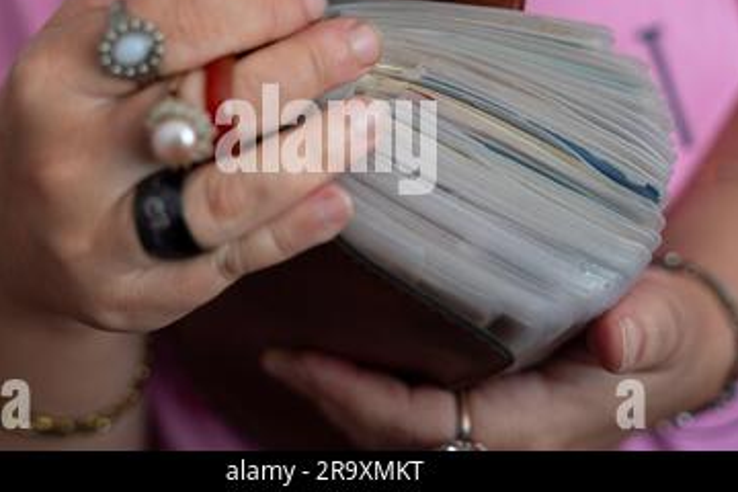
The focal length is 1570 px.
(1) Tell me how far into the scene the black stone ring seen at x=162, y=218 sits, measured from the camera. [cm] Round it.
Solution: Around 40 centimetres.
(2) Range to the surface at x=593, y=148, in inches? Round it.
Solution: About 17 inches.
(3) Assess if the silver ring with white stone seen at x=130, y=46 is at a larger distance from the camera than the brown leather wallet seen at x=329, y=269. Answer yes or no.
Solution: No.
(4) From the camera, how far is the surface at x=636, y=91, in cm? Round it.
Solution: Maybe 45 centimetres.
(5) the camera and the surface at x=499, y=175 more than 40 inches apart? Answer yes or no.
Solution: No.
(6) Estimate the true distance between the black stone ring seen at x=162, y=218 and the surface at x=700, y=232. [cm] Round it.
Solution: Straight line: 27 centimetres.
